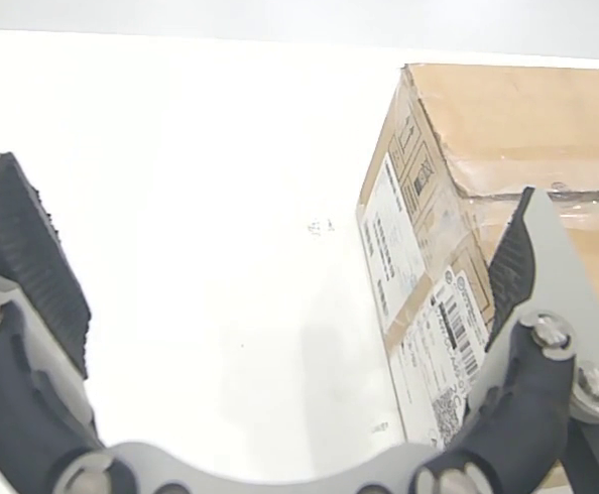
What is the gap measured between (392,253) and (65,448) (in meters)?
0.301

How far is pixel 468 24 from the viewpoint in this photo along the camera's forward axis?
1815mm

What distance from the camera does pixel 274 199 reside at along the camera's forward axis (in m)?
0.447

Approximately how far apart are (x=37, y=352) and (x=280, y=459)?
278 mm

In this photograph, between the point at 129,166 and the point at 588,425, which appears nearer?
the point at 588,425

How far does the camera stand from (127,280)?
1.258 ft

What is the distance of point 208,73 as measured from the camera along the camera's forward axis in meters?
0.532

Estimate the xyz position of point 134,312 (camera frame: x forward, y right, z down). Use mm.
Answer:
(371, -125, 49)

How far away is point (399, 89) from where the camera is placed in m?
0.325

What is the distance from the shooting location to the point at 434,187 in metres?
0.284

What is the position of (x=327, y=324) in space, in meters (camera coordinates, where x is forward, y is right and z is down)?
(0.389, 0.021, 0.059)

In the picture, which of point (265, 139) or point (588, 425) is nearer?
point (588, 425)

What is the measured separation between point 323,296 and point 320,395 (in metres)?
0.077

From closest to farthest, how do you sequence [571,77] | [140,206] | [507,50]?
[571,77] → [140,206] → [507,50]

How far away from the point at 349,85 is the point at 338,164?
5.17 inches

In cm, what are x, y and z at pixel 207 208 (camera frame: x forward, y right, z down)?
(43.1, -8.3, -3.5)

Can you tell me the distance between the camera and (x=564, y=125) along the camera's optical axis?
0.298m

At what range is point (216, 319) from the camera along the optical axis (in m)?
0.378

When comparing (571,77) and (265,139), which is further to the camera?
(265,139)

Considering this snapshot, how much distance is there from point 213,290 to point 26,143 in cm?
24.2

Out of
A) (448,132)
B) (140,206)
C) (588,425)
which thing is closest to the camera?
(588,425)

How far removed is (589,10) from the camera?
79.53 inches

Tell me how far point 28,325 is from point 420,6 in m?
2.085
